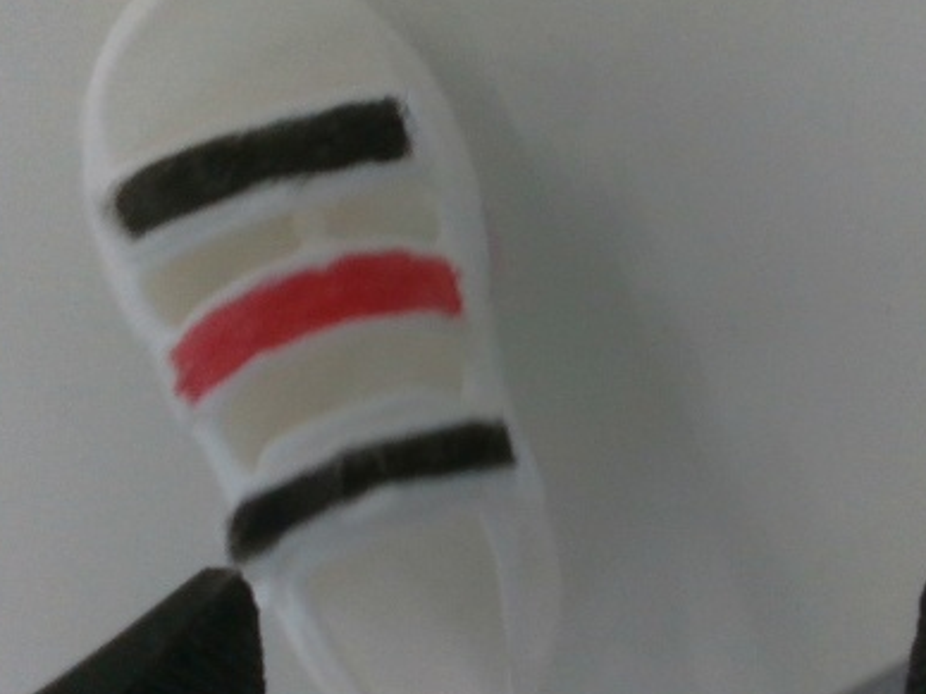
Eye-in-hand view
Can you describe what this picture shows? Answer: A white, shoe-shaped object with black and red stripes across it lies on a plain pale surface, with dark gripper parts showing at the lower edges.
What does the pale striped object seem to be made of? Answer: It looks like plastic or rubber.
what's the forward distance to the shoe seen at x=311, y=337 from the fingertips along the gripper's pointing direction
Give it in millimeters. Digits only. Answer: 45
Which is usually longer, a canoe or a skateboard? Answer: A canoe.
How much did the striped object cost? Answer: I can't tell its price from the photo.
